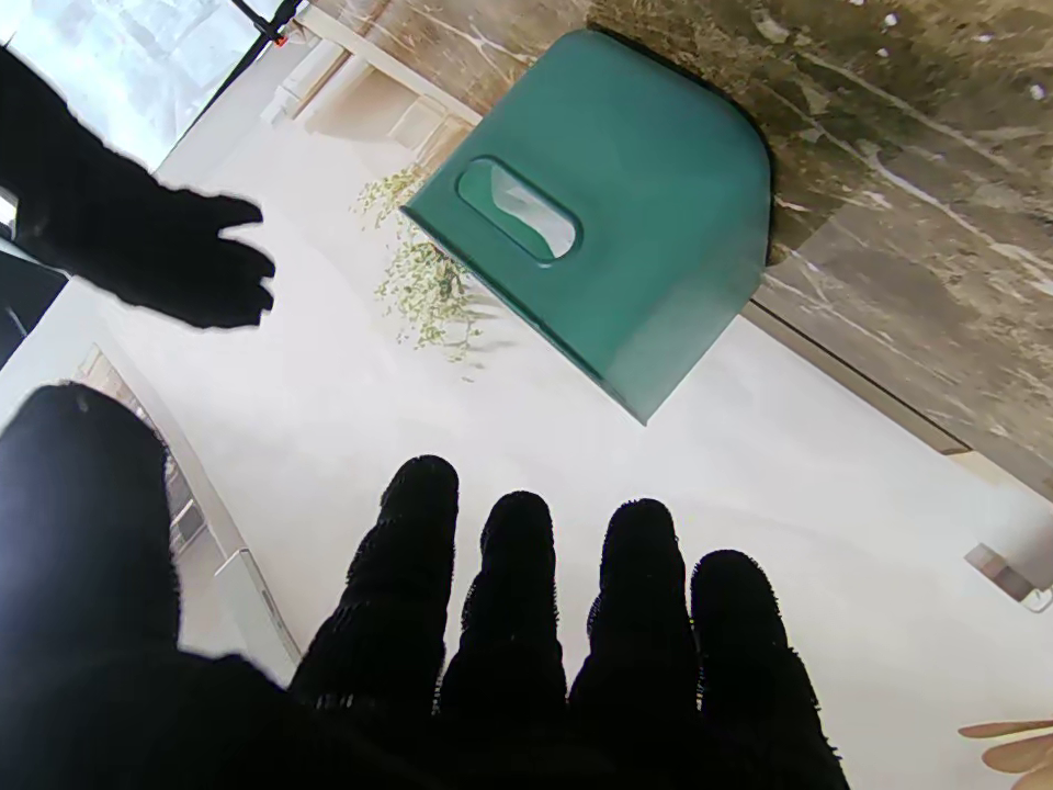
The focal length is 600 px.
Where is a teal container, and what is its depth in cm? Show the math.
Pixel: (597, 199)
Endpoints: (523, 316), (717, 95)
Apparent size = √((717 − 523)² + (316 − 95)²) = 294 px
Physical size ≈ 14.4 cm
Depth = focal length × physical size ÷ apparent size = 600 × 14.4 ÷ 294 = 29.4 cm
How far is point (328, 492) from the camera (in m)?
0.80
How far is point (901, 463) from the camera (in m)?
0.53
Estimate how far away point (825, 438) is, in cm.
56.0
